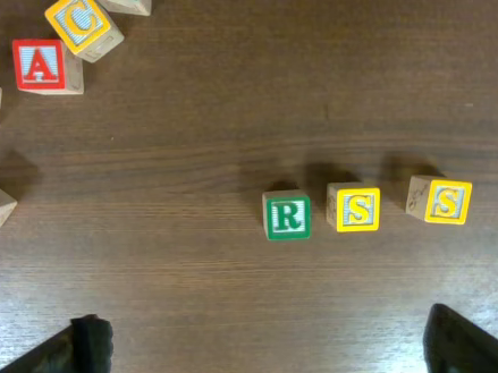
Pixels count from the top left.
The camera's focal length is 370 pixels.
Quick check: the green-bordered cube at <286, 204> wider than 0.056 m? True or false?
False.

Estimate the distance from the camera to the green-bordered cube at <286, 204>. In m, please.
0.253 m.

